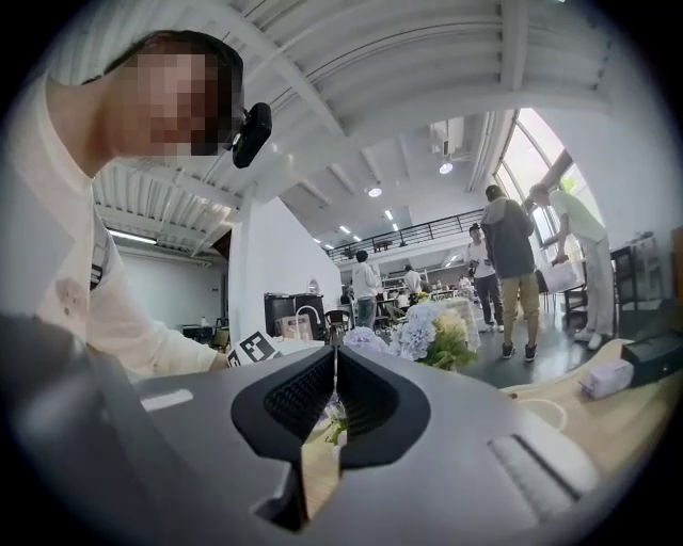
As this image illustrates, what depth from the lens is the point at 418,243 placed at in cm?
607.2

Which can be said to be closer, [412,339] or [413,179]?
[412,339]

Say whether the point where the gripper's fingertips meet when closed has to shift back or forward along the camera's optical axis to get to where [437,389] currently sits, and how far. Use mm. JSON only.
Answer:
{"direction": "back", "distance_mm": 50}

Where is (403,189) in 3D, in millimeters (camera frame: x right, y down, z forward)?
(2796, -3520, 6394)

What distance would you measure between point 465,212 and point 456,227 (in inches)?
29.50

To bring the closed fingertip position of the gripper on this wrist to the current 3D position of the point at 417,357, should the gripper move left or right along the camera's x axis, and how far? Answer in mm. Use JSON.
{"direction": "right", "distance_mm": 160}

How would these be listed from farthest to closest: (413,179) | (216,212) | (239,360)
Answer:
(413,179) → (216,212) → (239,360)

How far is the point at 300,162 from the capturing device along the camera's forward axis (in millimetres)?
1670

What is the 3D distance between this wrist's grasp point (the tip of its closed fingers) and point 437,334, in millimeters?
280

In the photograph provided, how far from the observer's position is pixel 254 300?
72.17 inches

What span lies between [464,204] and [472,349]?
635.7 cm

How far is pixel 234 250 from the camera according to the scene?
2.54 metres

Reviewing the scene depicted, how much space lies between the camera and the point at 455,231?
5.52 m

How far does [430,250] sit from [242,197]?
6279mm

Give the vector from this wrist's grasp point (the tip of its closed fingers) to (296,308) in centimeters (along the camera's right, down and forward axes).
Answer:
(-76.0, 63.5, 260.2)

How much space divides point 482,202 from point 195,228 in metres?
9.29

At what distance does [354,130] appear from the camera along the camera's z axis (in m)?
1.33

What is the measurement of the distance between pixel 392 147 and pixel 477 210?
4.09 metres

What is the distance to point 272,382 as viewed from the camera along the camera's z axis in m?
0.06

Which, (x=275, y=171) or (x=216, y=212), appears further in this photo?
(x=216, y=212)

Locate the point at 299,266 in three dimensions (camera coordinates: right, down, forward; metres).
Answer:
(-0.989, -0.077, 3.824)

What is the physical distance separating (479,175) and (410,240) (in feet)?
12.35

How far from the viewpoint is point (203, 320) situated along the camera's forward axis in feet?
7.69

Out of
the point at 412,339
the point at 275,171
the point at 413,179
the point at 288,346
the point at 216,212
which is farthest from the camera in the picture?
the point at 413,179

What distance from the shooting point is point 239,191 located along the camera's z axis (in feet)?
7.04

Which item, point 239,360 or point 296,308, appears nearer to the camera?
point 239,360

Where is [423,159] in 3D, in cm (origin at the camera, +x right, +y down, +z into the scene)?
(304.0, -403.7, 486.2)
